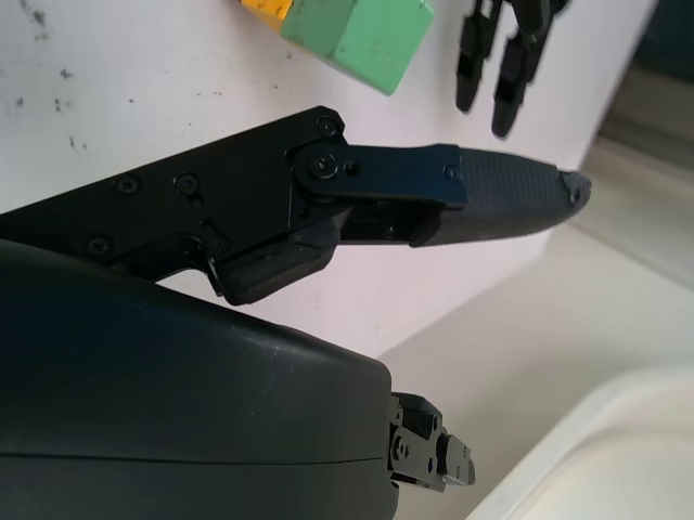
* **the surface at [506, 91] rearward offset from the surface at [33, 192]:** 7.9 cm
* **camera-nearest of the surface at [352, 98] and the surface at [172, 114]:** The surface at [172, 114]
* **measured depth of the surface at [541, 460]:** 59.8 cm
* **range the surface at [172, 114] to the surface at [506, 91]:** 26.9 cm
